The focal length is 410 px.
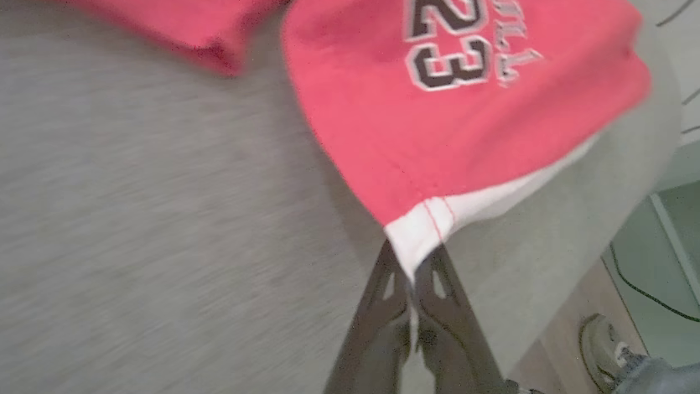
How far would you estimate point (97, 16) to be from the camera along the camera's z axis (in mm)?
146

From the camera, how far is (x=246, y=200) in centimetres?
15.6

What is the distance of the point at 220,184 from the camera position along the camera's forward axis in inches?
5.99

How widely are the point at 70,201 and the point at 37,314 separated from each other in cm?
3.2

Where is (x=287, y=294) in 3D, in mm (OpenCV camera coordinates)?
(-23, 37, 157)

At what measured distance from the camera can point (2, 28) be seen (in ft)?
0.434

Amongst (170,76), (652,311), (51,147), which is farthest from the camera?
(652,311)

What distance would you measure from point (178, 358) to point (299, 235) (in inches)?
2.25

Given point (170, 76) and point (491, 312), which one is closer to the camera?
point (170, 76)

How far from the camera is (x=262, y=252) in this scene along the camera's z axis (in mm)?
155

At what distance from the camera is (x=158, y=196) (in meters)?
0.142

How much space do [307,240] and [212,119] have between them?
0.056 meters

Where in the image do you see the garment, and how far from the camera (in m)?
(420, 92), 0.152 m

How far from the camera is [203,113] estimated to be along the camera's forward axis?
15.5 cm

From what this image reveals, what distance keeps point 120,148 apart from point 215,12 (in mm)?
57

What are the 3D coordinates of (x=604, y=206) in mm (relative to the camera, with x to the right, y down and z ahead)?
(210, 8, 312)

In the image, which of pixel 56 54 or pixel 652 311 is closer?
pixel 56 54

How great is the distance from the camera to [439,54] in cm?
15.9
